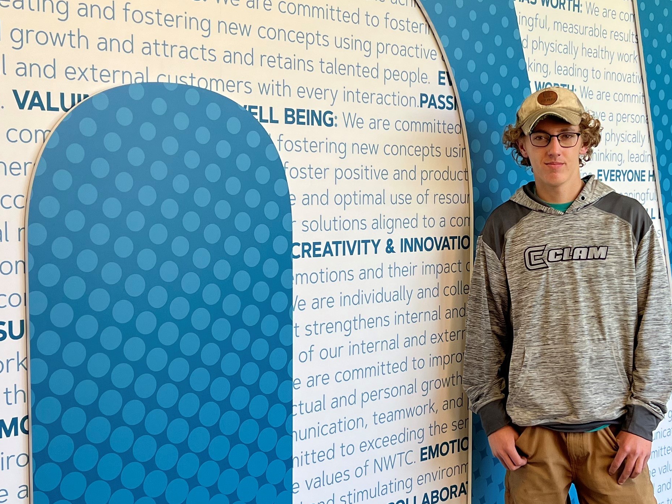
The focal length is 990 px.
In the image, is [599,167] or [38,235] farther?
[599,167]

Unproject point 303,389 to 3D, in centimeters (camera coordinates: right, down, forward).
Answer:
(-8, 34, 247)

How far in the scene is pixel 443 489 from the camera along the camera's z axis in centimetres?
278

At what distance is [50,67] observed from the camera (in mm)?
2066

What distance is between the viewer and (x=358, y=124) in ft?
8.31

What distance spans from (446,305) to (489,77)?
2.18 ft

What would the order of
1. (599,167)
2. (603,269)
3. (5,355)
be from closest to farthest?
(5,355) → (603,269) → (599,167)

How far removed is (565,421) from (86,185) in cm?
133

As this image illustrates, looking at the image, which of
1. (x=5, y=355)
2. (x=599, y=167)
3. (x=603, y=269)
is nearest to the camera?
(x=5, y=355)

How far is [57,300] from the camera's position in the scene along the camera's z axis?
2.08 meters

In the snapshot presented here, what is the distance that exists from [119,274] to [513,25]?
1378 mm

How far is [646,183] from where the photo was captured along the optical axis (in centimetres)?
323

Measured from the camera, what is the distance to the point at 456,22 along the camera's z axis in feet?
8.92

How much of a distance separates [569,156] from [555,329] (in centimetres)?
46

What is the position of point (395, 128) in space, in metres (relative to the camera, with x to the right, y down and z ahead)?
(0.16, -0.32, 2.60)

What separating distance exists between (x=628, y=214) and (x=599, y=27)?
0.78m

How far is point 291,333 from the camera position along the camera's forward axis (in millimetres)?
2442

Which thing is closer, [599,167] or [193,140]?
[193,140]

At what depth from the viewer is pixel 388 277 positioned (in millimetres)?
2618

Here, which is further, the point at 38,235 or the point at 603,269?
the point at 603,269

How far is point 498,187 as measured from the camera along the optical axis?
2843 millimetres

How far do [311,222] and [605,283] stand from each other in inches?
31.0

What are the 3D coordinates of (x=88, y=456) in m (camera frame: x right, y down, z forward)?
(-0.51, 0.43, 2.14)
